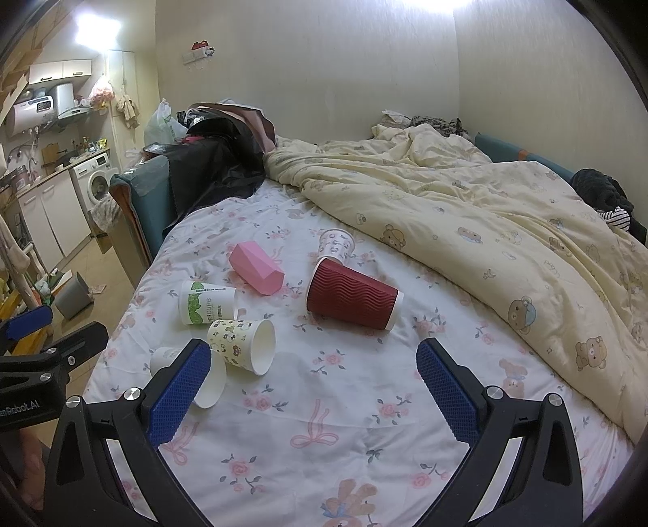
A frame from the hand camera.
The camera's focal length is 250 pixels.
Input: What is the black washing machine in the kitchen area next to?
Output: The washing machine is white, not black; it's next to the white cabinets.
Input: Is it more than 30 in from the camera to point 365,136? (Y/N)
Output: Y
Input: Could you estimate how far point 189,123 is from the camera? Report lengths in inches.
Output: 40.9 in
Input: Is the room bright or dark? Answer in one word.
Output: Bright
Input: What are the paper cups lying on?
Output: The paper cups are lying on a bed with a floral sheet.
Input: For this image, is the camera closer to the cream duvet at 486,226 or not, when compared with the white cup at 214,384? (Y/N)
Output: N
